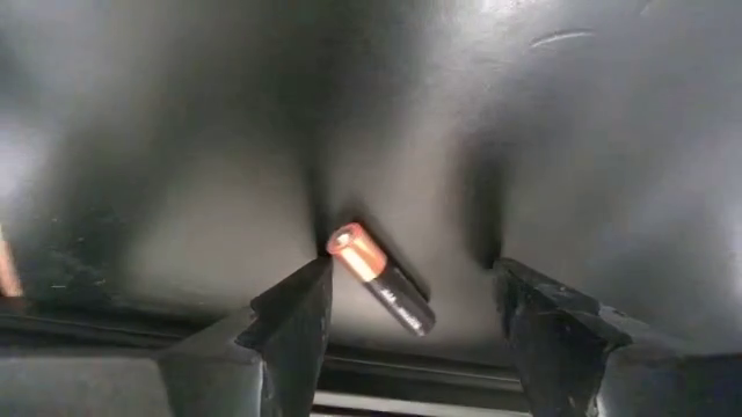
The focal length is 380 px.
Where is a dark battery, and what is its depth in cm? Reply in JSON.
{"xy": [383, 284], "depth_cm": 10.3}
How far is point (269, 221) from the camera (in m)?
0.107
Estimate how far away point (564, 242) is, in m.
0.115
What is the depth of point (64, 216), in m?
0.104
